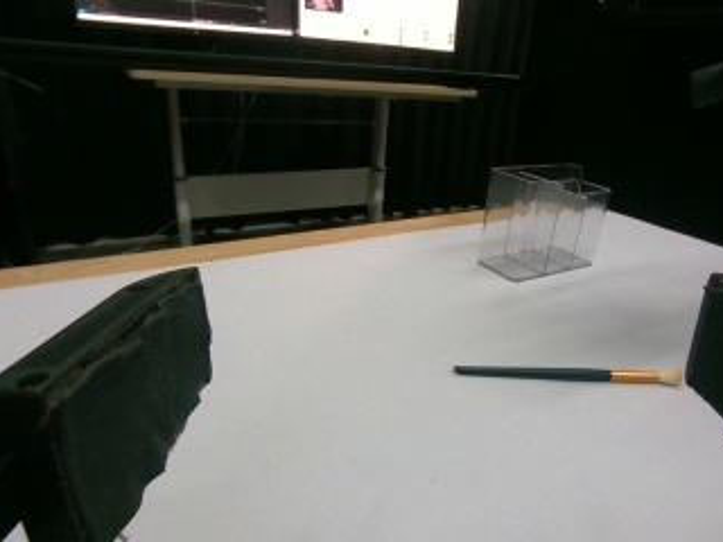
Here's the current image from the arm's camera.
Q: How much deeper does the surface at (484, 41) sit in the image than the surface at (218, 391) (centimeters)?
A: about 178.0 centimeters
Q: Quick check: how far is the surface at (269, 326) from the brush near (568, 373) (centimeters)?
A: about 21.9 centimeters
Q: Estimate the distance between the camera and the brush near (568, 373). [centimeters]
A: about 32.7 centimeters
